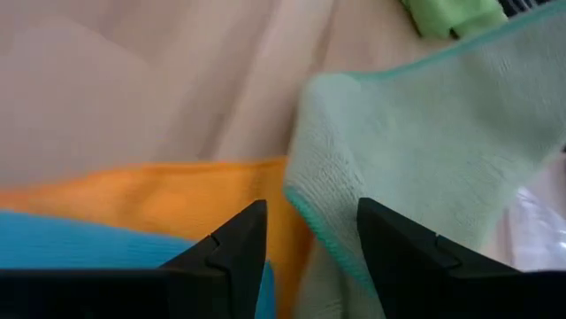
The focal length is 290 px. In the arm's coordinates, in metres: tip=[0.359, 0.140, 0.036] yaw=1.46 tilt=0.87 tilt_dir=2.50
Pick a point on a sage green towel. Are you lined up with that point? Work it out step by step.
Sage green towel: at (305, 190)
Spot straight below the gripper: (308, 210)
Gap right in the picture ≈ 0.000 m
Gap up in the picture ≈ 0.008 m
Picture right, in the arm's axes = (cos(yaw), sin(yaw)) = (cos(1.46), sin(1.46)) = (0.111, 0.994)
Picture up, in the arm's axes = (-sin(yaw), cos(yaw)) = (-0.994, 0.111)
Move = gap right × picture right + gap up × picture up = 0.000 × (0.111, 0.994) + 0.008 × (-0.994, 0.111) = (-0.008, 0.001) m
Target = tip + move = (0.359, 0.140) + (-0.008, 0.001) = (0.351, 0.141) m
Distance to move = √((-0.008)² + 0.001²) = 0.008 m
Lined up (within 0.02 m)? 0.008 < 0.02, so yes
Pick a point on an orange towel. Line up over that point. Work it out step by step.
Orange towel: at (178, 199)
Spot straight below the gripper: (308, 210)
Gap right in the picture ≈ -0.041 m
Gap up in the picture ≈ 0.007 m
Picture right, in the arm's axes = (cos(yaw), sin(yaw)) = (cos(1.46), sin(1.46)) = (0.111, 0.994)
Picture up, in the arm's axes = (-sin(yaw), cos(yaw)) = (-0.994, 0.111)
Move = gap right × picture right + gap up × picture up = -0.041 × (0.111, 0.994) + 0.007 × (-0.994, 0.111) = (-0.012, -0.040) m
Target = tip + move = (0.359, 0.140) + (-0.012, -0.040) = (0.347, 0.100) m
Distance to move = √((-0.012)² + (-0.040)²) = 0.042 m
Lined up before the move (within 0.02 m)? 0.042 ≥ 0.02, so no
